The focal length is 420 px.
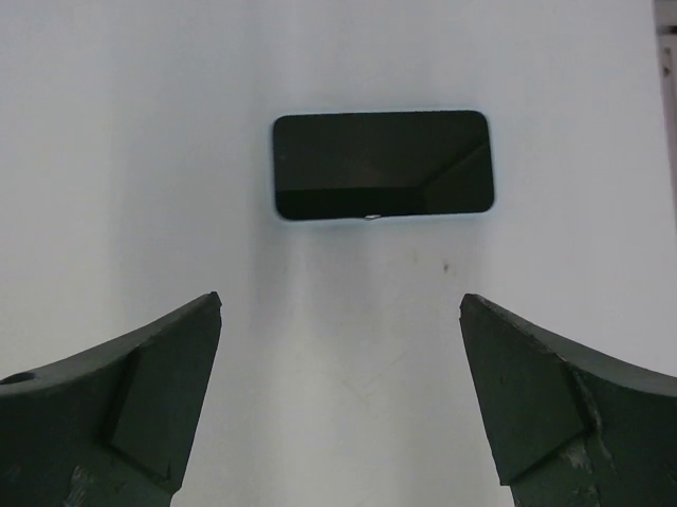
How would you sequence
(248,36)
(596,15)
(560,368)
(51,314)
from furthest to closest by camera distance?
(596,15)
(248,36)
(51,314)
(560,368)

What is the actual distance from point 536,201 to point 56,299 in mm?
323

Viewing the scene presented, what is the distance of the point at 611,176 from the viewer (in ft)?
0.964

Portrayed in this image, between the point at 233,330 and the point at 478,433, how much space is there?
0.174 m

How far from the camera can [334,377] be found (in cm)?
26.6

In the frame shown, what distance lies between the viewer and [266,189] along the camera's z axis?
0.272m

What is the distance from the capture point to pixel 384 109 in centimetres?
28.2

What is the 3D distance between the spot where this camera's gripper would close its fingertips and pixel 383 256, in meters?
0.130

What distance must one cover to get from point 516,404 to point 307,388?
181 millimetres

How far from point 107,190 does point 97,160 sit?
0.070 ft

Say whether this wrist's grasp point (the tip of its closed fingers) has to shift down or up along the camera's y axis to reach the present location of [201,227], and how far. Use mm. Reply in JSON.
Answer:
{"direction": "up", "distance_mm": 35}

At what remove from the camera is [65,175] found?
26.2 cm

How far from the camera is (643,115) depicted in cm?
30.0

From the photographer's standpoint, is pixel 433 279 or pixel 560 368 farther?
pixel 433 279

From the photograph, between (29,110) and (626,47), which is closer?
(29,110)

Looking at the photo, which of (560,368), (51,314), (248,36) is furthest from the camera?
(248,36)

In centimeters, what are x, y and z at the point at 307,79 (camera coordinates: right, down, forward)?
(-2.4, -12.0, 28.0)

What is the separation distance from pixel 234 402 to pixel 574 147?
0.292m

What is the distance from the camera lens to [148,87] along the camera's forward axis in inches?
10.66

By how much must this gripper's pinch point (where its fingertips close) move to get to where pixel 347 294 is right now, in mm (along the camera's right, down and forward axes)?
(4, 8, 122)

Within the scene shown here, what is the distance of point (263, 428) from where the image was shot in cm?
26.0

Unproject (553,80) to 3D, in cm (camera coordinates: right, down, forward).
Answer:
(15.2, -12.7, 29.5)

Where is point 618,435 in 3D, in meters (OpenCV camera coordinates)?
(0.044, 0.029, 0.065)

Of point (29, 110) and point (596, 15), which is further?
point (596, 15)

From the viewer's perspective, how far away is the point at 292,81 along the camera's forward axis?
0.279 m

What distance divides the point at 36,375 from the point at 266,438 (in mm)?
204

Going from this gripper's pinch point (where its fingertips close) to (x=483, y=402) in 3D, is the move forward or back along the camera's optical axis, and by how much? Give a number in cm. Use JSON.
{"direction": "back", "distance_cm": 2.3}
